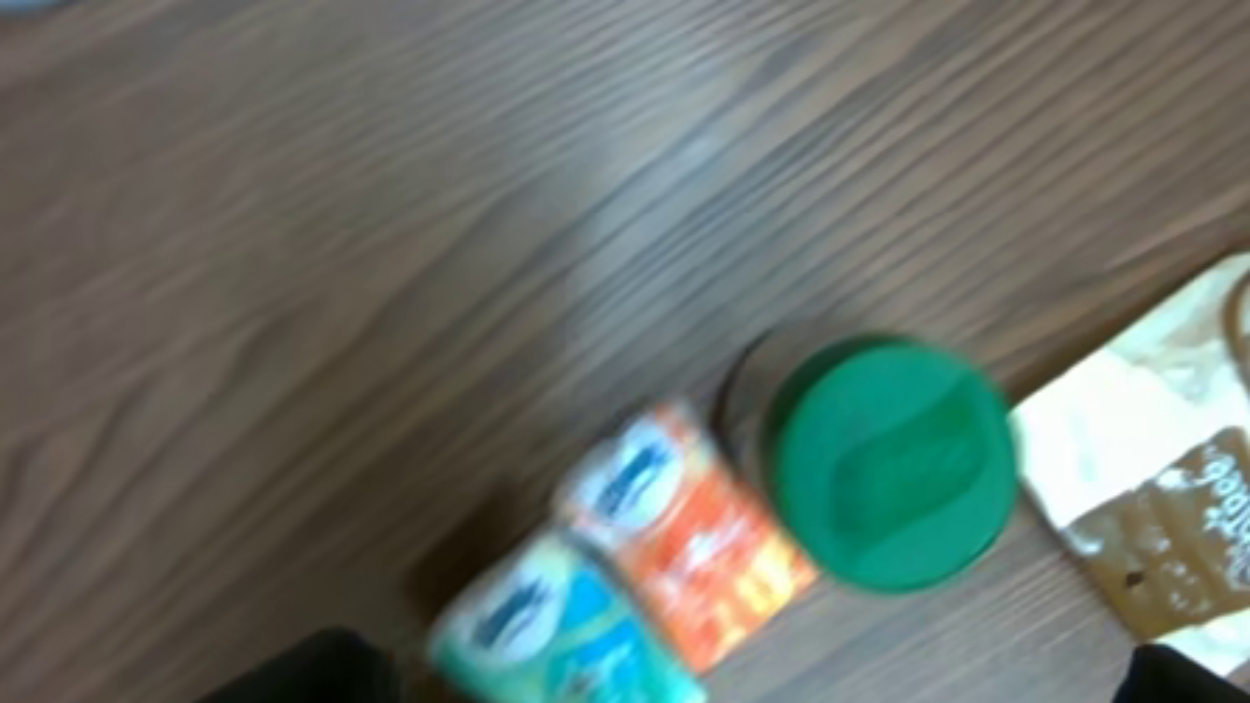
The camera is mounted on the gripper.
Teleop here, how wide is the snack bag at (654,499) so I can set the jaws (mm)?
44 millimetres
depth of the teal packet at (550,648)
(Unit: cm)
27.5 centimetres
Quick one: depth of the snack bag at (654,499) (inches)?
10.9 inches
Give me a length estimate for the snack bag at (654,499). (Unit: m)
0.076 metres
